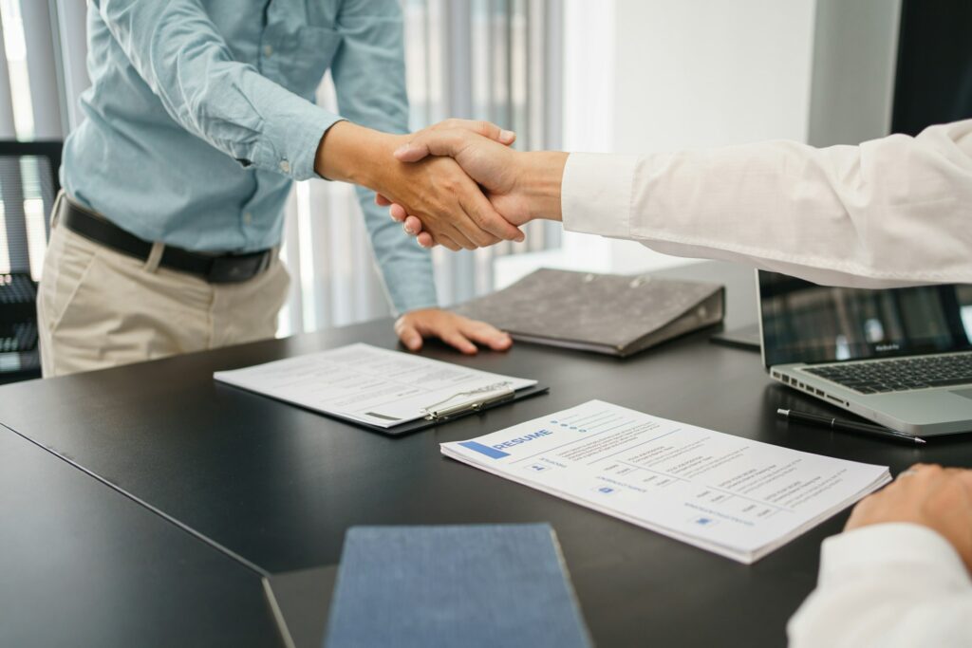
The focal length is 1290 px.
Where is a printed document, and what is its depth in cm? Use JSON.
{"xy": [675, 478], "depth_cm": 101.2}
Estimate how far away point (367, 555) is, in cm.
86.7
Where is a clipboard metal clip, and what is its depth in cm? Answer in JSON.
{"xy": [470, 401], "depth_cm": 119.2}
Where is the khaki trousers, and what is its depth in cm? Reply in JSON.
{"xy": [142, 307], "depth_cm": 160.0}
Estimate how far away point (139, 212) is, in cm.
157.2
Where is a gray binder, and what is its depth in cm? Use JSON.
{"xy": [599, 309], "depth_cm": 153.0}
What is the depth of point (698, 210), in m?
1.166
